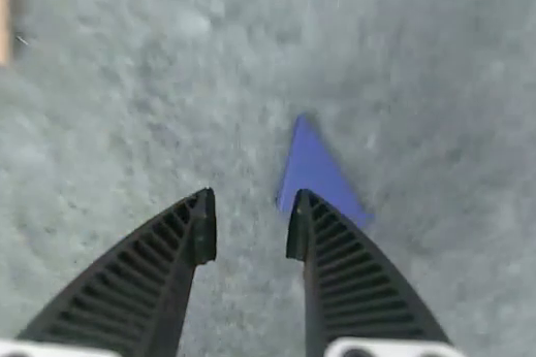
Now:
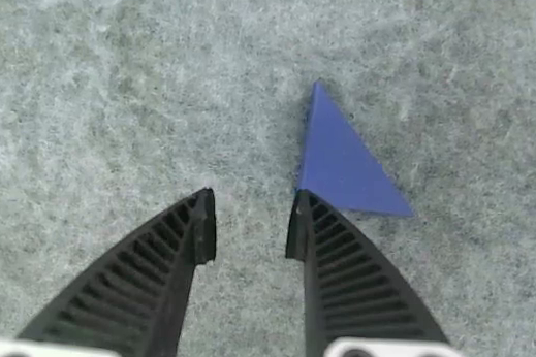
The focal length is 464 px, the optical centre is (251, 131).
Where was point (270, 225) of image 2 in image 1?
[253, 227]
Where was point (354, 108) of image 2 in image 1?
[330, 137]
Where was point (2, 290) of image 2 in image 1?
[27, 268]
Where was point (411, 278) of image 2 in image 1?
hidden
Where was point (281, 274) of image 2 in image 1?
[260, 270]
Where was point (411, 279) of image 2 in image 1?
hidden
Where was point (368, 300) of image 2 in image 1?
on the gripper
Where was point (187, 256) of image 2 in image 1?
on the gripper
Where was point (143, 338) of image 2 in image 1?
on the gripper
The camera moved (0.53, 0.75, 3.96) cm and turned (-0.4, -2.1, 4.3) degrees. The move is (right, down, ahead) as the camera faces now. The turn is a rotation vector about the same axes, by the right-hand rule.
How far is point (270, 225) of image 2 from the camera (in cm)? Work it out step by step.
In image 1: (253, 227)
Lens distortion: small
Without the rotation = (253, 227) rotated by (0.4, 2.1, -4.3) degrees = (277, 223)
Shift in x = 277 - 270 = 7 px, too small to triangulate
Depth by eye: about 18.8 cm
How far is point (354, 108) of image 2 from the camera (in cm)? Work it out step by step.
In image 1: (330, 137)
Lens distortion: small
Without the rotation = (330, 137) rotated by (0.4, 2.1, -4.3) degrees = (348, 127)
Shift in y = 127 - 108 = 19 px
Pixels from centre = 127 - 131 = -4 px
Depth = (focal length * move down - pixels from centre * move ahead) / shift = (464 * 0.75 - (-4) * 3.96) / 19 = (348 - (-15.84)) / 19 = 363.84 / 19 = 19.1 cm
